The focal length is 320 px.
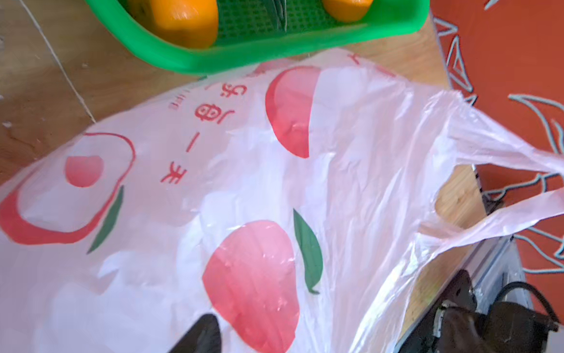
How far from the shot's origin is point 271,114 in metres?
0.178

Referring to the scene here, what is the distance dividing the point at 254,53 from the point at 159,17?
0.073m

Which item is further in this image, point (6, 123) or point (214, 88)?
point (6, 123)

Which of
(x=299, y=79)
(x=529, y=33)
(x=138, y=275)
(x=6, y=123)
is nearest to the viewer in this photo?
(x=138, y=275)

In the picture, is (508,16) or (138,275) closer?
(138,275)

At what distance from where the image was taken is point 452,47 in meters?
0.608

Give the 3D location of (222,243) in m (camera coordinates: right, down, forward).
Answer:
(-0.026, 0.029, 0.161)

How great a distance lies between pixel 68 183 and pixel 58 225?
0.021 metres

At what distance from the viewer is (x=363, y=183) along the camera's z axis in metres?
0.185

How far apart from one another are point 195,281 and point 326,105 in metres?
0.108

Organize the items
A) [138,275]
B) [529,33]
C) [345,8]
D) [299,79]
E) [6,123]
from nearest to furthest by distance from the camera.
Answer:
[138,275] → [299,79] → [6,123] → [345,8] → [529,33]

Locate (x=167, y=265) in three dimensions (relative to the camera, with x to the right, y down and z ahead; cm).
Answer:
(-4.9, 3.6, 15.6)

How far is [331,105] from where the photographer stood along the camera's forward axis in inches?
7.36

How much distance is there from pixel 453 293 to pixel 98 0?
0.558m

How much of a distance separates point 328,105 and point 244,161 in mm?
58

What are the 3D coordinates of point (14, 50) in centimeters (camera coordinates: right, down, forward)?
(-18.6, -8.5, 25.0)

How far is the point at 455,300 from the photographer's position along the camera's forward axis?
50.1cm

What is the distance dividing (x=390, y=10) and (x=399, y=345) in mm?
418

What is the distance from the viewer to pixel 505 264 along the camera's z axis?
62.3cm

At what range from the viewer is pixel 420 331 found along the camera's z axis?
18.09 inches

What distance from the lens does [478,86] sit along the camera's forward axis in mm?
596

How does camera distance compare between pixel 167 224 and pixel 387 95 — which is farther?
pixel 387 95

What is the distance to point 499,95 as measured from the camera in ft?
1.879
